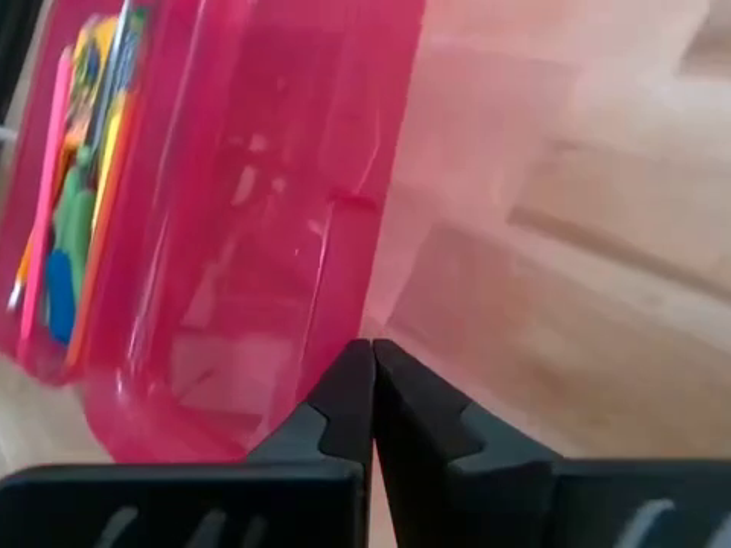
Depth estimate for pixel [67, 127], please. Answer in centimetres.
24.0 cm
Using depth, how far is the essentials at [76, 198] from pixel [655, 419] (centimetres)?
23.9 cm
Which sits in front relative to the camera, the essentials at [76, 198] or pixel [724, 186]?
pixel [724, 186]
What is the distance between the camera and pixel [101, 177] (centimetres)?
21.6 cm
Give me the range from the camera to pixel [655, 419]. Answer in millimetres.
115 mm
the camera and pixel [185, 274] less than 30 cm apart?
yes
